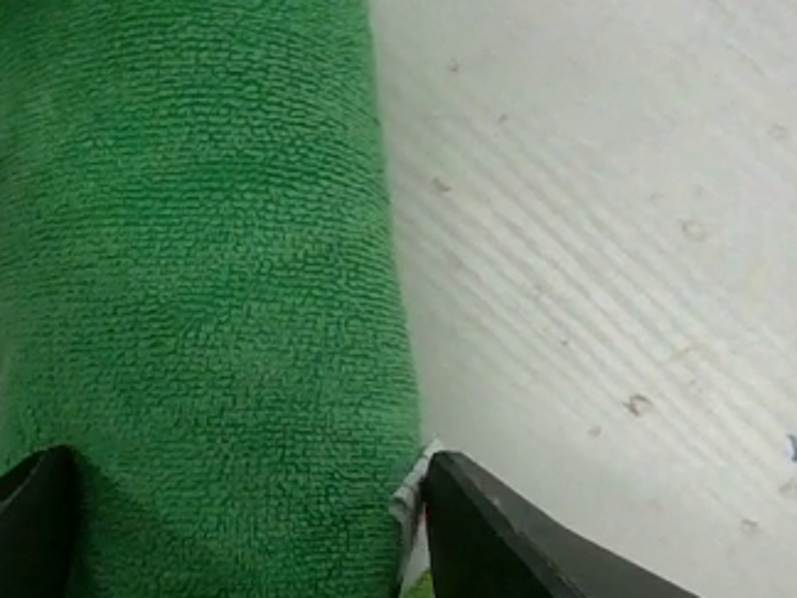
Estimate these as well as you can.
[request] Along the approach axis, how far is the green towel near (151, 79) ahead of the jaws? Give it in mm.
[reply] 38 millimetres
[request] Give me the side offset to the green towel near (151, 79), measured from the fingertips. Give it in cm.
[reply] left: 1.4 centimetres
